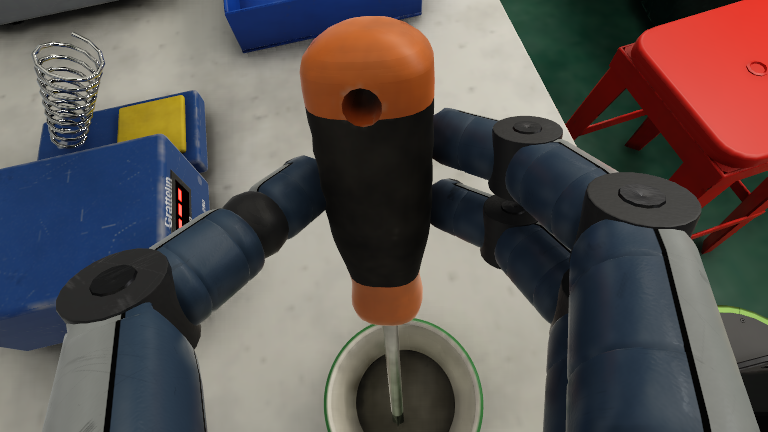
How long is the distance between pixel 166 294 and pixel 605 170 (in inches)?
3.49

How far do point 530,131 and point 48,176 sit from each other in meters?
0.329

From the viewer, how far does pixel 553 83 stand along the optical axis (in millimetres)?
1364

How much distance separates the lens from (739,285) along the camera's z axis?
3.452ft

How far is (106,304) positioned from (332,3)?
1.357 feet

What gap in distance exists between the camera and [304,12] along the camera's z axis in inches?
16.54

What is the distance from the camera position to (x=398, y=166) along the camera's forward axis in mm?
101

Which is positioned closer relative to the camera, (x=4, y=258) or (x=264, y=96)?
(x=4, y=258)

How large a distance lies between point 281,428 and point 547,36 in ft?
5.064

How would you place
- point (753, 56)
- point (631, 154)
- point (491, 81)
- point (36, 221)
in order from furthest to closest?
1. point (631, 154)
2. point (753, 56)
3. point (491, 81)
4. point (36, 221)

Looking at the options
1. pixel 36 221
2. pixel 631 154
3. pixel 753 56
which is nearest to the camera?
pixel 36 221

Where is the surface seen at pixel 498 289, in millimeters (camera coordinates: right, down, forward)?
(89, 57, 322)

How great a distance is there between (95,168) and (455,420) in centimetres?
29.8

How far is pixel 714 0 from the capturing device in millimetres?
1226

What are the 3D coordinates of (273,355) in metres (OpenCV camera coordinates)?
(-0.083, 0.105, 0.311)

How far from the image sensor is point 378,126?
0.094m

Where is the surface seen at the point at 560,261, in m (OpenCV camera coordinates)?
(0.040, 0.010, 0.094)

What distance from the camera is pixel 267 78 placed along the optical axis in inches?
16.96

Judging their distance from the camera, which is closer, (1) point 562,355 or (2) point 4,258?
(1) point 562,355

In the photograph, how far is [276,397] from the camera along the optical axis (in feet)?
0.980

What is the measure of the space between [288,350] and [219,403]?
0.060m

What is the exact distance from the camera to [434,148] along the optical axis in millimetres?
112

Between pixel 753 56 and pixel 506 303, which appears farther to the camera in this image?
pixel 753 56
